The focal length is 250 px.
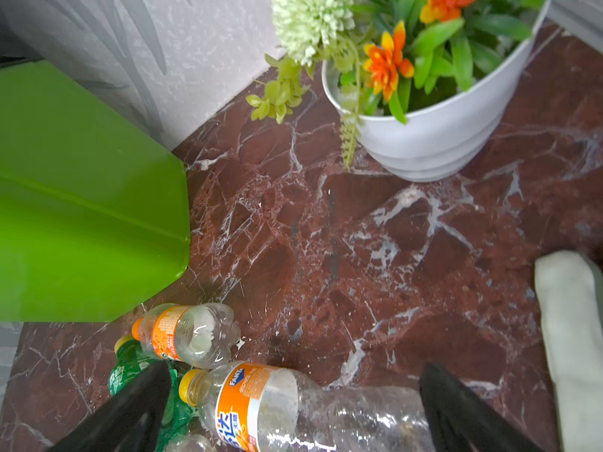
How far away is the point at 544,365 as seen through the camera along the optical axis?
0.174 meters

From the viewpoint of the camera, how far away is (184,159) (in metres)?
0.484

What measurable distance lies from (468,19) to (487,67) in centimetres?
2.9

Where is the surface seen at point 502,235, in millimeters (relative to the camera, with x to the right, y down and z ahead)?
(159, 7, 208)

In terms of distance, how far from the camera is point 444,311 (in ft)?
0.687

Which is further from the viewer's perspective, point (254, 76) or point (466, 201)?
point (254, 76)

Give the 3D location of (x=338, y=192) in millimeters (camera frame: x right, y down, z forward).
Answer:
(41, -36, 294)

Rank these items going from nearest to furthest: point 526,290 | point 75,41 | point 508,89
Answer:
point 508,89, point 526,290, point 75,41

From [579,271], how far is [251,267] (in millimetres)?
284

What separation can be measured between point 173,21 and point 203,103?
0.128 metres

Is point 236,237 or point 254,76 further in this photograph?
point 254,76

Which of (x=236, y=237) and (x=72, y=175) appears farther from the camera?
(x=236, y=237)

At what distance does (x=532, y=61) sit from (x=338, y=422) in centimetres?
33.2

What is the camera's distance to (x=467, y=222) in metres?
0.223

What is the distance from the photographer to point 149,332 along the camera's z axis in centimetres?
28.5

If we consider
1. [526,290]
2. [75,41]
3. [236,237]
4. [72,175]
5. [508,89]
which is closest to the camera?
[508,89]

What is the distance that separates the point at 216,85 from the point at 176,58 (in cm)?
7.4

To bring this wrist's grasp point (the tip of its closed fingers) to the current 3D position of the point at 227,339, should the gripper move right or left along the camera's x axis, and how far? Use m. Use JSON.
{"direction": "left", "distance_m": 0.075}

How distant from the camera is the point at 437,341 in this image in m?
0.205

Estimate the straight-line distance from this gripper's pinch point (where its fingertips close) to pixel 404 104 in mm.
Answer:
148

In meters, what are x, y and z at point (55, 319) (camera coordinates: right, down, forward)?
(-0.369, 0.132, 0.365)

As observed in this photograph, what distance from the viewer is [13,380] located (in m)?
0.554

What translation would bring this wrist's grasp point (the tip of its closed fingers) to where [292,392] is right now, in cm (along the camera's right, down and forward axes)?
(-0.3, 7.2, 10.6)

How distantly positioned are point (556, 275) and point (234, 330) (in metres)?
0.279

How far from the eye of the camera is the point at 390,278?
237 mm

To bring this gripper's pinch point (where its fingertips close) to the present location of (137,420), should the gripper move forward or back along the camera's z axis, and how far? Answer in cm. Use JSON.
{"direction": "back", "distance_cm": 2.1}

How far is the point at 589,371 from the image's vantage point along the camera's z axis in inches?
6.12
